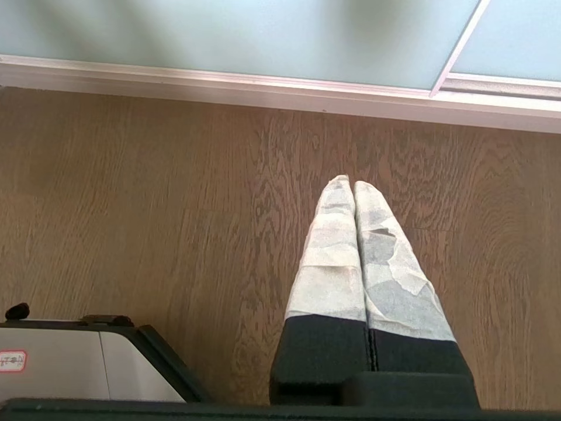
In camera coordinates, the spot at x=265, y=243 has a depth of 69.0 cm.
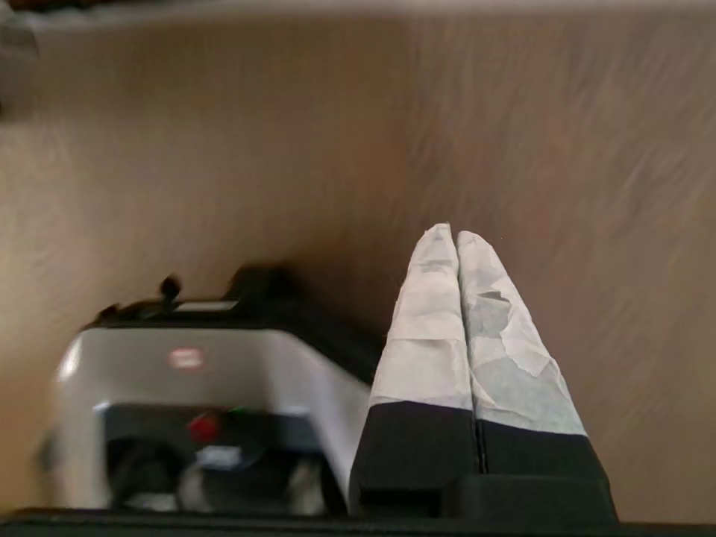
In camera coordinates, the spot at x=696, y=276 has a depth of 58.6 cm.
